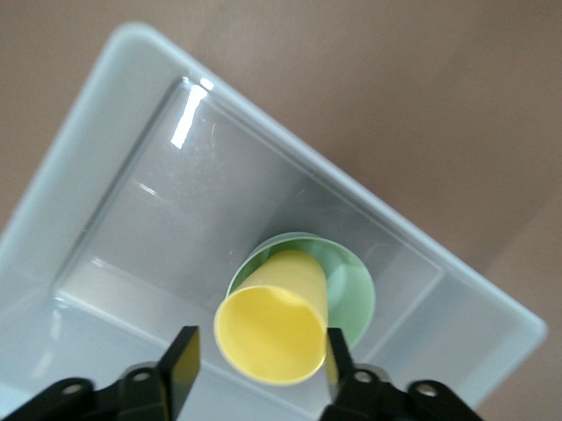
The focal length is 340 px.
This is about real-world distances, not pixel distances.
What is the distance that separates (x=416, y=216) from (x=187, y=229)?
0.203 meters

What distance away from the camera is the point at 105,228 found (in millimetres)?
282

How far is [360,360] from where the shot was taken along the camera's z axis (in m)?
0.348

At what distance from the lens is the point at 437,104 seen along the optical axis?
280 mm

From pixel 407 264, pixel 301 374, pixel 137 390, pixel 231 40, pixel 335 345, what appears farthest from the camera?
pixel 407 264

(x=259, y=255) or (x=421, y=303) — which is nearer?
(x=259, y=255)

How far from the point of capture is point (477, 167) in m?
0.300

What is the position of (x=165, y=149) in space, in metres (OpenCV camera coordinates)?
(-0.093, -0.051, 0.268)

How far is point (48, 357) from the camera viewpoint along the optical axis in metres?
0.250

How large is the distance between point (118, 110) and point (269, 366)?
0.177 meters

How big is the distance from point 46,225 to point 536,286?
0.428 m

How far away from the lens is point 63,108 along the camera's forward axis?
0.253 metres

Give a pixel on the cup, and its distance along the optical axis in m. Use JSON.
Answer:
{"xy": [273, 329], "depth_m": 0.236}

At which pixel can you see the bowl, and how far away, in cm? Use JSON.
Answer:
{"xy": [350, 294], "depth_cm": 30.1}

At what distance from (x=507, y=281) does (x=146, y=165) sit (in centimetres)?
35.6

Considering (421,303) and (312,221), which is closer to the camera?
(312,221)

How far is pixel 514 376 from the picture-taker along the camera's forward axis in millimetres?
376

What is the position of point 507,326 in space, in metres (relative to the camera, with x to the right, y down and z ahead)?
(0.169, 0.085, 0.253)

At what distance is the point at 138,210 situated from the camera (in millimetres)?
280
